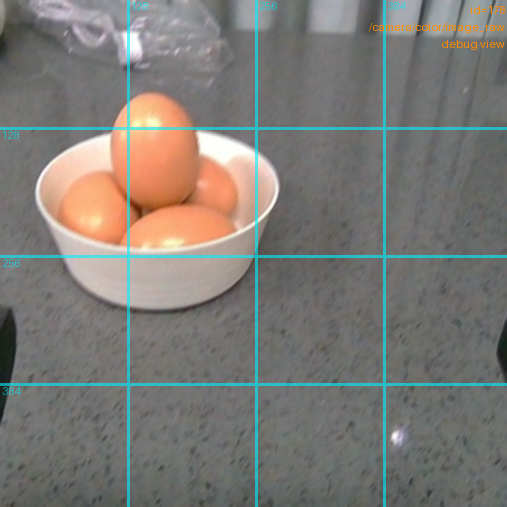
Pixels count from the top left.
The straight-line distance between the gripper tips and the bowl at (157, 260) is 15 cm.
